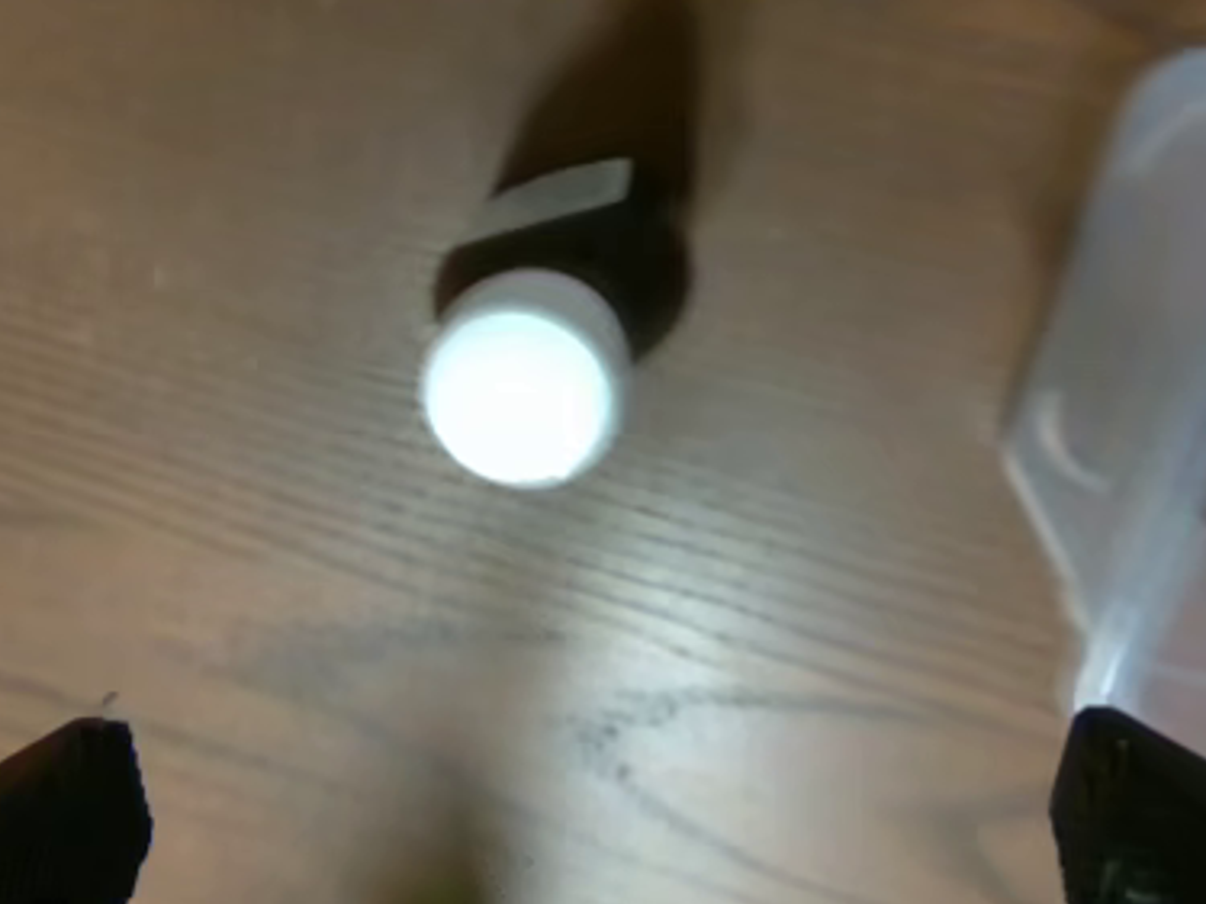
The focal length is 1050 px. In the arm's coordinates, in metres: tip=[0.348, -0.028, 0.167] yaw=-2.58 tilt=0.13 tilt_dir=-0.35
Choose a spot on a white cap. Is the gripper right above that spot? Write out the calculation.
White cap: at (525, 365)
Spot straight below the gripper: (606, 465)
Offset right in the image: about -0.012 m
Offset up in the image: about 0.016 m
Image right, in the arm's axes = (cos(yaw), sin(yaw)) = (cos(-2.58), sin(-2.58)) = (-0.846, -0.533)
Image up, in the arm's axes = (-sin(yaw), cos(yaw)) = (0.533, -0.846)
Move = offset right * image right + offset up * image up = -0.012 * (-0.846, -0.533) + 0.016 * (0.533, -0.846) = (0.019, -0.007) m
New position = tip + move = (0.348, -0.028) + (0.019, -0.007) = (0.367, -0.035) m
Distance to move = sqrt(0.019^2 + (-0.007)^2) = 0.02025 m
Lined up (within 0.02 m)? 0.02025 >= 0.02, so no
